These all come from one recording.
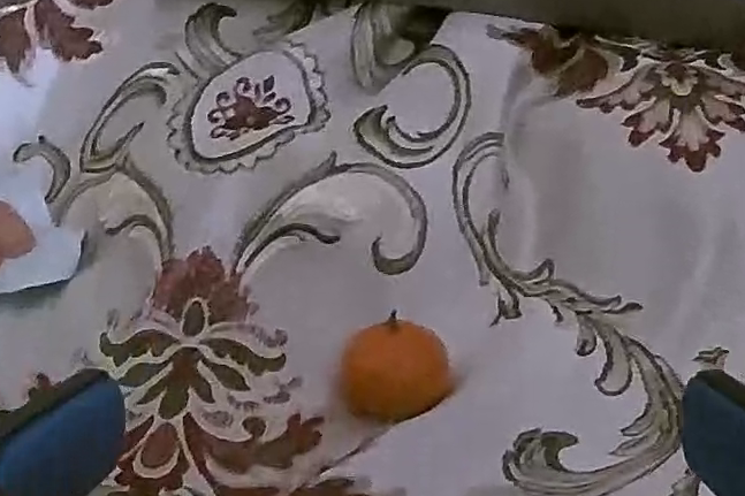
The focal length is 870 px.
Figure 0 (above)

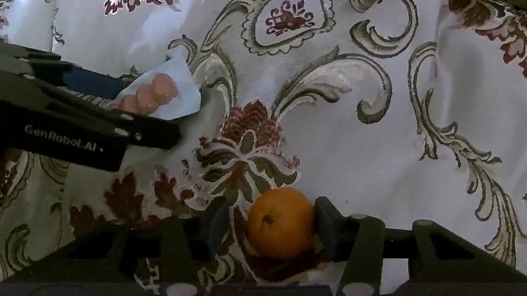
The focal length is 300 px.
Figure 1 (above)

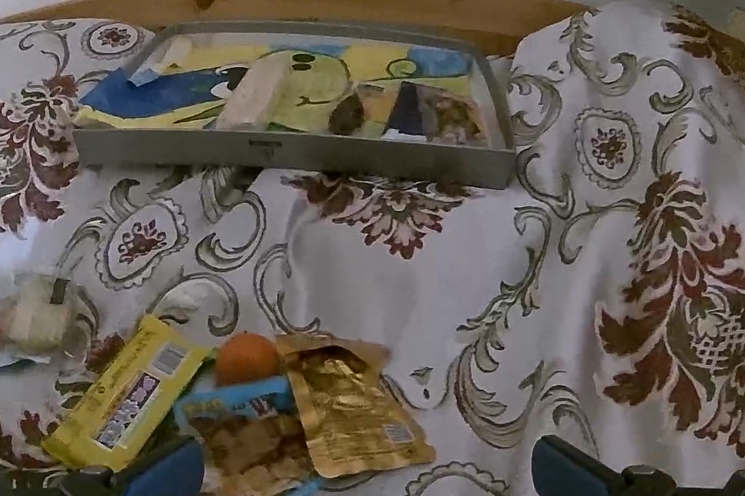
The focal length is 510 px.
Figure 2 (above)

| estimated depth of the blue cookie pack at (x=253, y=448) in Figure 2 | 243 mm |
